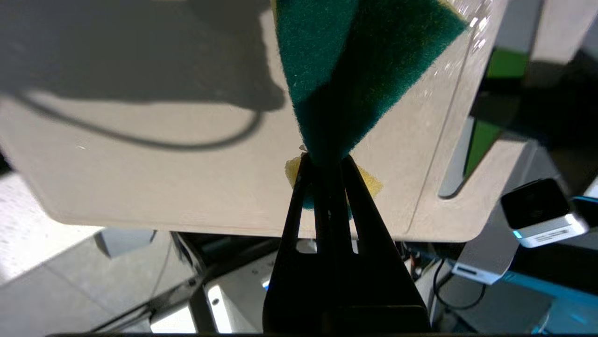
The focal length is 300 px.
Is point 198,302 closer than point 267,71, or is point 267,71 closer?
point 267,71

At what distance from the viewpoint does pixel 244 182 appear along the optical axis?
0.800ft

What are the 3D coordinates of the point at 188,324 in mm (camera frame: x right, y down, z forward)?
(-156, 214, 430)

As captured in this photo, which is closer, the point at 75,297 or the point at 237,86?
the point at 237,86

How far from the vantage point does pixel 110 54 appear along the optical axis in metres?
0.183

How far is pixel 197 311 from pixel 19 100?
1.149ft

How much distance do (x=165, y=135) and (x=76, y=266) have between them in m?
1.423

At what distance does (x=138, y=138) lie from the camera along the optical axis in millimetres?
219

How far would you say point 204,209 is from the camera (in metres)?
0.263

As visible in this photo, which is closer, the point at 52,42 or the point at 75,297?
the point at 52,42

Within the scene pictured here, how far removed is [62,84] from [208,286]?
356 millimetres

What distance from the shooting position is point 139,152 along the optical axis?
22.7cm

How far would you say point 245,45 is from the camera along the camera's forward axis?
180mm

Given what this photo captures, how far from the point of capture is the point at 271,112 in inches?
8.14

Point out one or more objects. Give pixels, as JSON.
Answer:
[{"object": "sponge", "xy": [355, 61]}]

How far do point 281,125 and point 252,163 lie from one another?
4.0 centimetres

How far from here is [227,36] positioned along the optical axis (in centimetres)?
17.8

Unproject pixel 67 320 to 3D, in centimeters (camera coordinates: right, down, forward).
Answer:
(-100.1, 63.5, 131.0)
